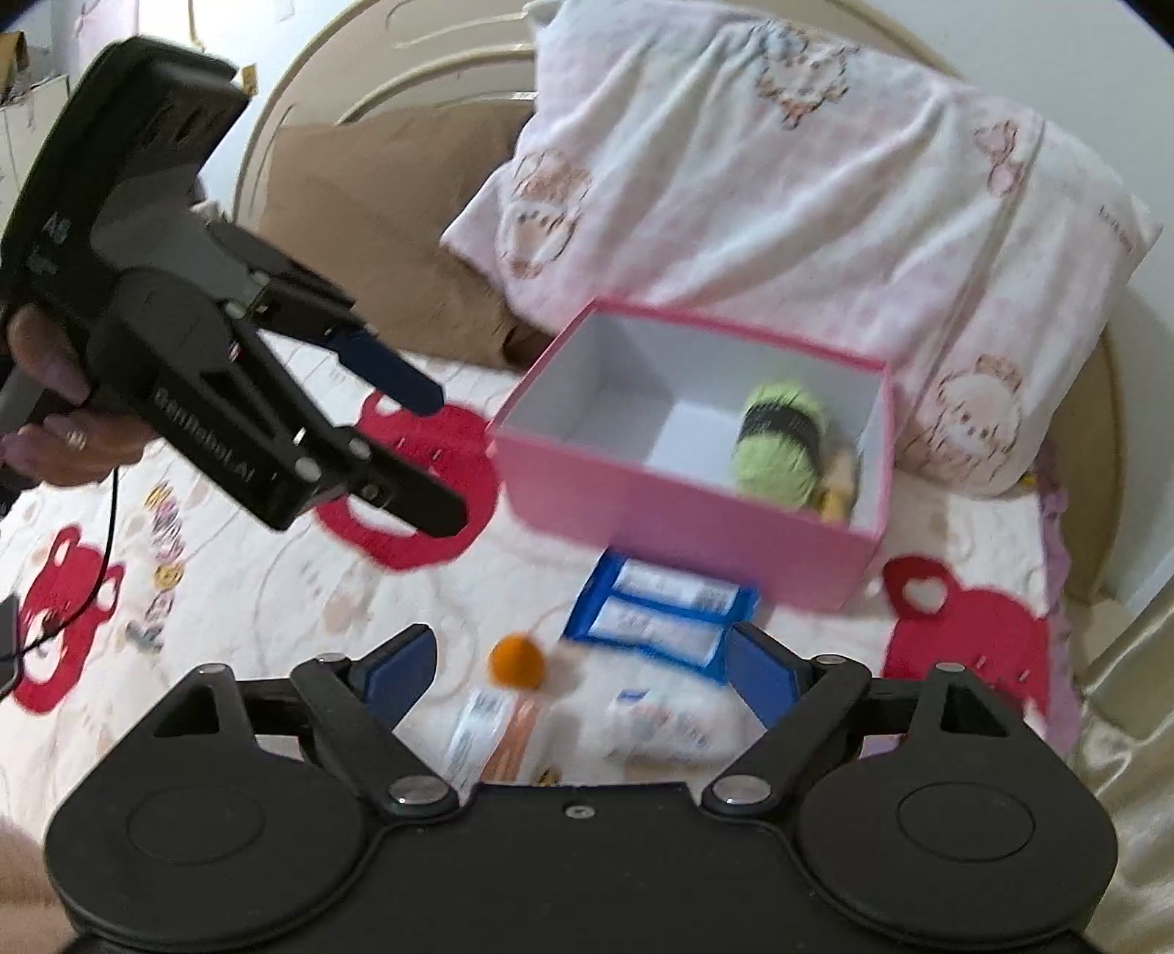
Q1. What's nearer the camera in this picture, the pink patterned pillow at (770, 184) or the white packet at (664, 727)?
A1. the white packet

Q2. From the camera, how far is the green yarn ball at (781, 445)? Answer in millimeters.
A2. 411 millimeters

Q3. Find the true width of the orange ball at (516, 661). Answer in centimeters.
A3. 3.9 centimeters

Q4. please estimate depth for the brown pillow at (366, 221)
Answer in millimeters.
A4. 609 millimeters

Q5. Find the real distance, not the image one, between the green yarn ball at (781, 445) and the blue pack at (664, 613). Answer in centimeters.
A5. 16.3 centimeters

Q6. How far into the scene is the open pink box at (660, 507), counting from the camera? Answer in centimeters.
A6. 36.8 centimeters

